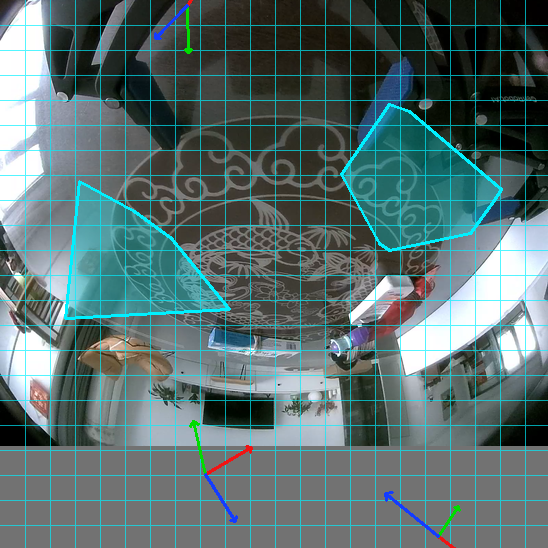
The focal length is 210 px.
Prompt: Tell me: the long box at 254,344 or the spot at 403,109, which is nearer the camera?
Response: The spot at 403,109.

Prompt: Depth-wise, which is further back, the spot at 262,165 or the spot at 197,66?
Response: The spot at 262,165.

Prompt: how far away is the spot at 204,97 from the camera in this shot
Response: Around 3.8in.

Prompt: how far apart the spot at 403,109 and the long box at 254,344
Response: Around 12.4in.

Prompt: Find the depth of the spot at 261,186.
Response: Around 5.1in.

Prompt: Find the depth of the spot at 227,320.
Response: Around 9.6in.

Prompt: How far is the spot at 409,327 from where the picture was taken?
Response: Around 12.5in.

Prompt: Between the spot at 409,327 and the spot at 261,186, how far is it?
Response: Around 17.0in.

